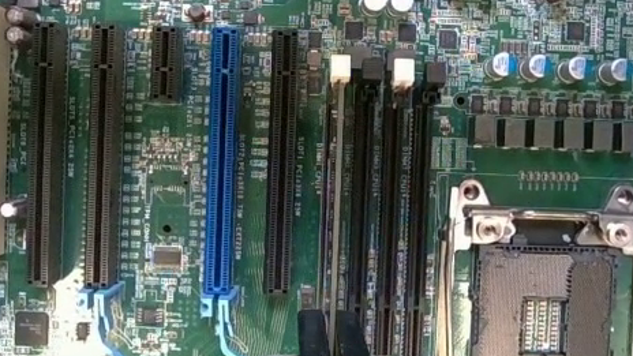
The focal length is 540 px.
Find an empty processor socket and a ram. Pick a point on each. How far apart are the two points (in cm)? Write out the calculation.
Empty processor socket: pixel (550, 302), depth: about 19.1 cm
Ram: pixel (329, 227), depth: about 19.1 cm
Gap across the image: about 8.4 cm
Depth gap = 19.1 - 19.1 = 0.0 cm
Total distance = sqrt(gap across the image^2 + depth gap^2) = sqrt(8.4^2 + 0.0^2) = 8.4 cm
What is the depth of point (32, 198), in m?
0.181
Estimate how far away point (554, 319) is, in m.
0.191
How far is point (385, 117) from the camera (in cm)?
18.8
